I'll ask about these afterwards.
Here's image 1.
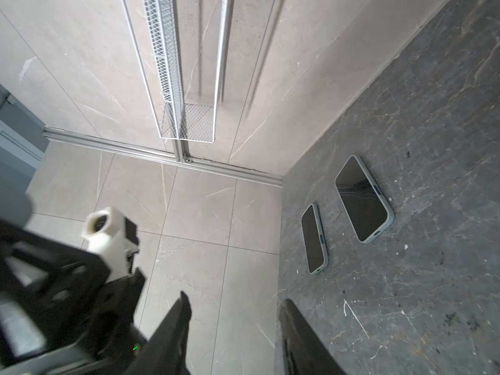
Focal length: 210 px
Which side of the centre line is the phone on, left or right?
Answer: Right.
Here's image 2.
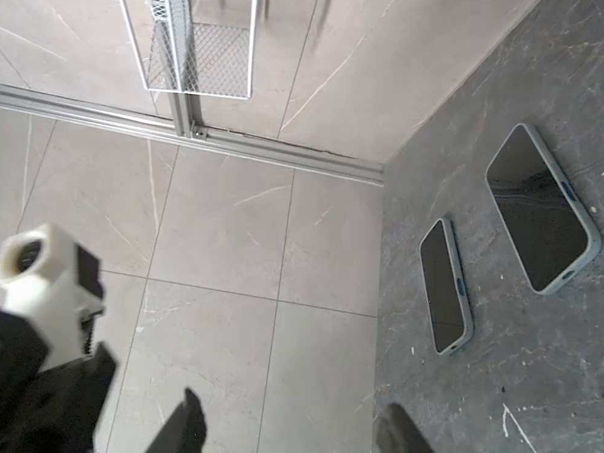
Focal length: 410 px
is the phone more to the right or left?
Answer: Right.
